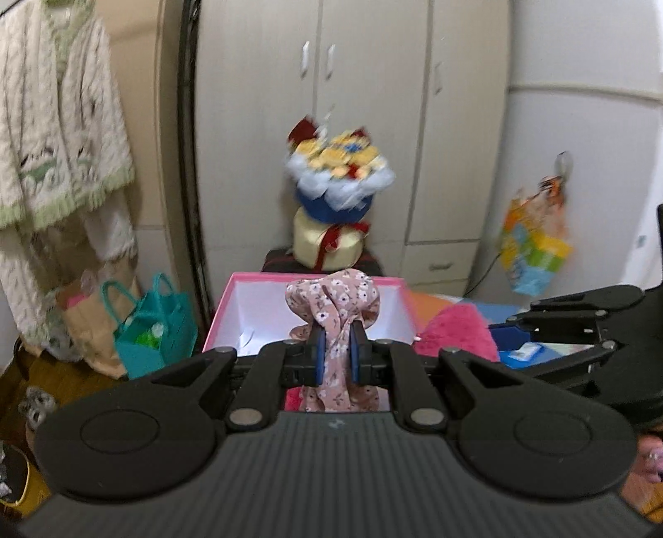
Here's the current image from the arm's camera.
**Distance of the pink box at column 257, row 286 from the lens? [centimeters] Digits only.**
35.5

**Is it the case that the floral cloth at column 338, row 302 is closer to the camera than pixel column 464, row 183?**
Yes

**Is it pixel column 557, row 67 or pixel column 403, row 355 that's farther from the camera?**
pixel column 557, row 67

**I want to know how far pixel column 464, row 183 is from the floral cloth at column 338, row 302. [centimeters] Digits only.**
103.7

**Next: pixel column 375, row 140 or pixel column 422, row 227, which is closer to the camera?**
pixel column 375, row 140

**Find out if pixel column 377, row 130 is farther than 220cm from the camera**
No

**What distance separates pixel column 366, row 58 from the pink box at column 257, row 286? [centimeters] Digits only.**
76.8

